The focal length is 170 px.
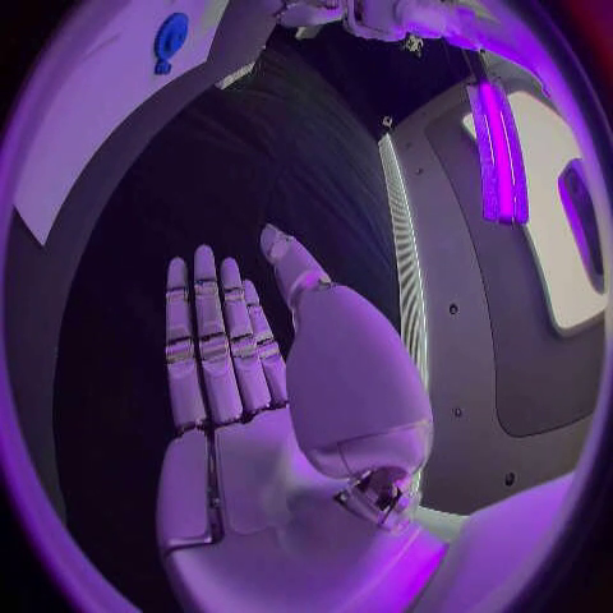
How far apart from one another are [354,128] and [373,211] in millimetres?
1019

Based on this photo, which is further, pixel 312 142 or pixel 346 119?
pixel 346 119

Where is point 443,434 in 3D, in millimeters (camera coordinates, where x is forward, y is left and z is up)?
(876, -1036, -760)

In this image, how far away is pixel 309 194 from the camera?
0.943m

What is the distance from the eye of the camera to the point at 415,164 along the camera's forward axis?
1542mm

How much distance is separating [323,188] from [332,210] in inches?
5.30

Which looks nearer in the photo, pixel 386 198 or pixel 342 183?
pixel 342 183

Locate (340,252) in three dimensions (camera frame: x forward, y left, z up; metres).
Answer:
(1.041, -0.233, 0.271)

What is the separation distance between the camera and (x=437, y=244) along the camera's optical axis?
4.161 feet

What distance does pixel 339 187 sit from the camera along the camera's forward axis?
1.151 meters

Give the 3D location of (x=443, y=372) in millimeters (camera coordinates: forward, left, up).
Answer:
(1033, -1091, -411)

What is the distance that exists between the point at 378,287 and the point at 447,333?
2.157 feet

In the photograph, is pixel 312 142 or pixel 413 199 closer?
pixel 312 142

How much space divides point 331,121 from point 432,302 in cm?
163.2

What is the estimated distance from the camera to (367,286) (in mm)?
1165

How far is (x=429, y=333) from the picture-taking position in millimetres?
1204

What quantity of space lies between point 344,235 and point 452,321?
40.56 inches

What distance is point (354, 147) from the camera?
57.60 inches

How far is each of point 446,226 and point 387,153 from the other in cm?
129.6

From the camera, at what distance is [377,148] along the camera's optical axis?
76.16 inches

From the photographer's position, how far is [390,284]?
1401mm
